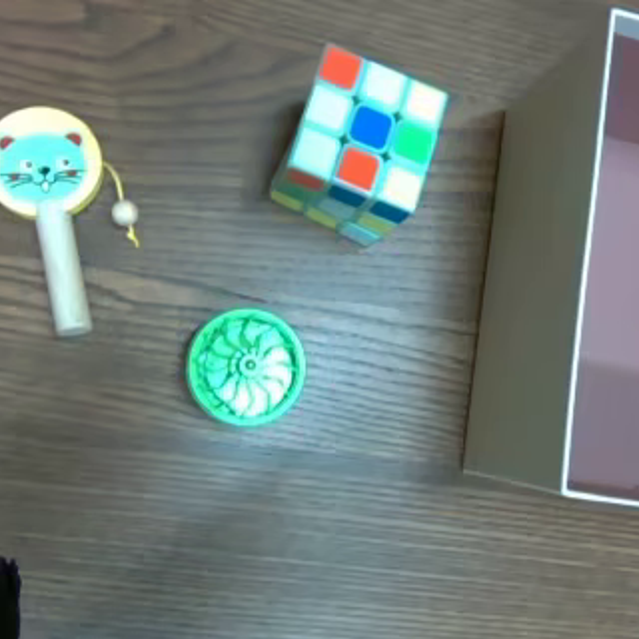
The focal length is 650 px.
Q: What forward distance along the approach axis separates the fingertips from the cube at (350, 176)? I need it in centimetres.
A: About 20 cm along the axis.
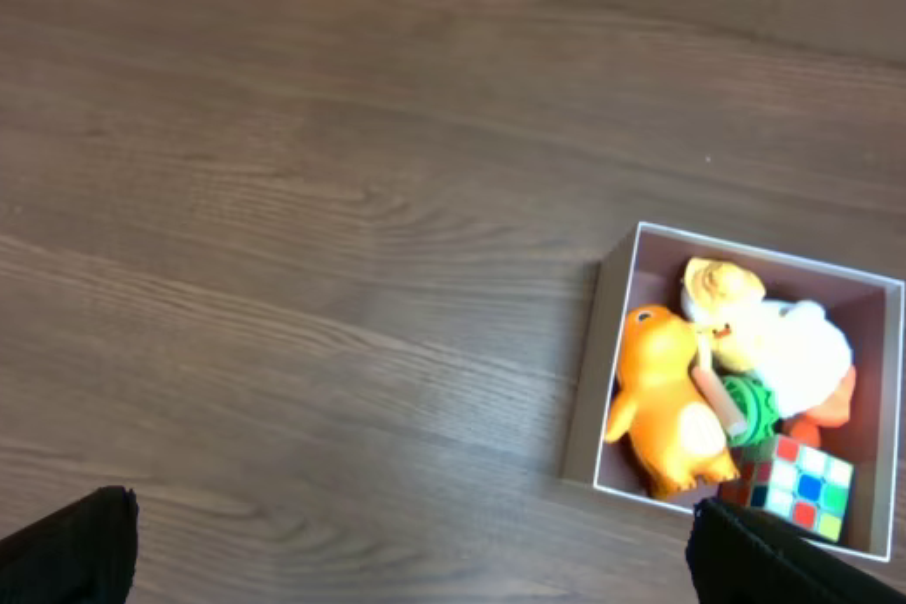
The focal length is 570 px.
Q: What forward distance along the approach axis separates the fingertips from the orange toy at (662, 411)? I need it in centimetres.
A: About 26 cm along the axis.
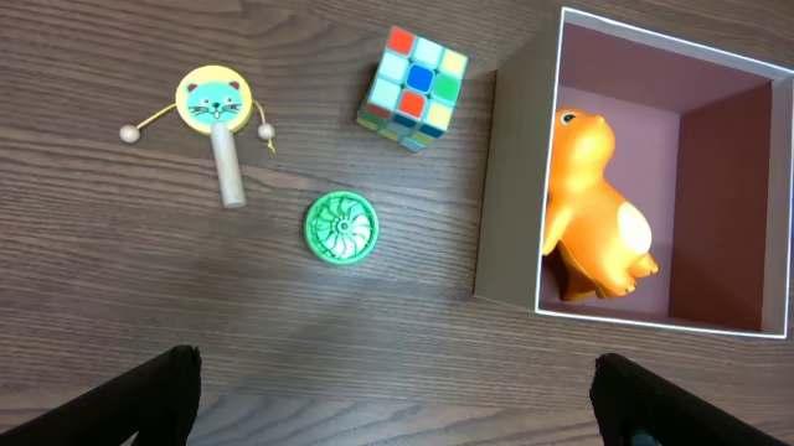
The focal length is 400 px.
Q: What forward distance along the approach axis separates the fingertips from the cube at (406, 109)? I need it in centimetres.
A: About 20 cm along the axis.
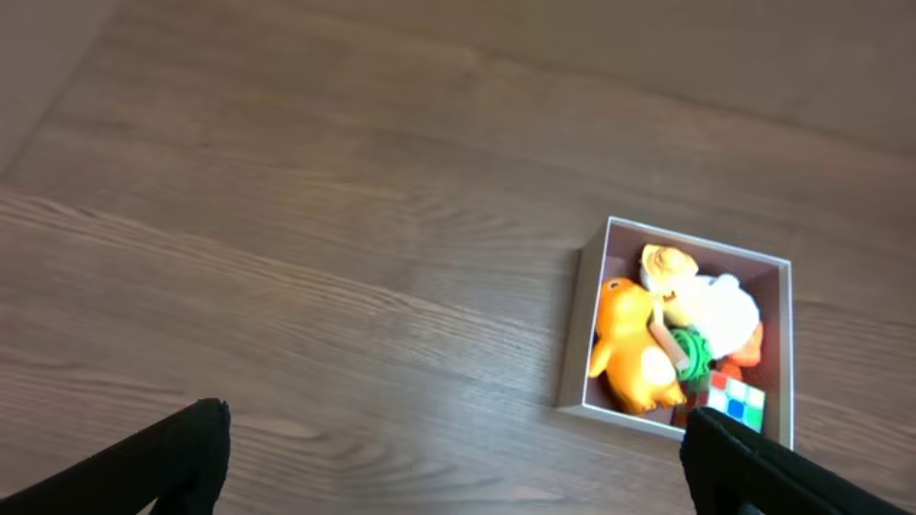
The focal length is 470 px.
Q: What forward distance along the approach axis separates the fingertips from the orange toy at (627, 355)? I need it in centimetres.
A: About 30 cm along the axis.
